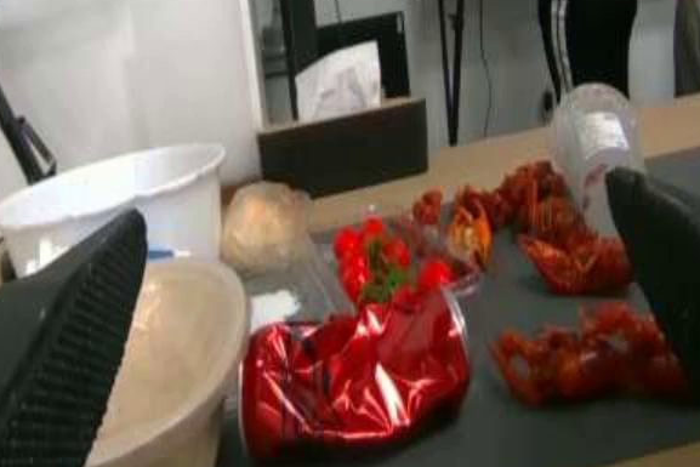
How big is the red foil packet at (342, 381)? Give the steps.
True span ≈ 12.5 cm
Edge pixels: (240, 400), (469, 358)
Apparent span = √((469 - 240)² + (400 - 358)²) = 233 px
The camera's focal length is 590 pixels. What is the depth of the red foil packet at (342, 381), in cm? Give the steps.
Distance = focal length · true span / apparent span = 590 · 12.5 / 233 = 31.7 cm
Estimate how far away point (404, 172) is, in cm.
80.2
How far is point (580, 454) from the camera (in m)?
0.299
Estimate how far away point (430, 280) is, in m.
0.439
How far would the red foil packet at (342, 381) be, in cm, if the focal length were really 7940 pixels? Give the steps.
Distance = focal length · true span / apparent span = 7940 · 12.5 / 233 = 426.0 cm
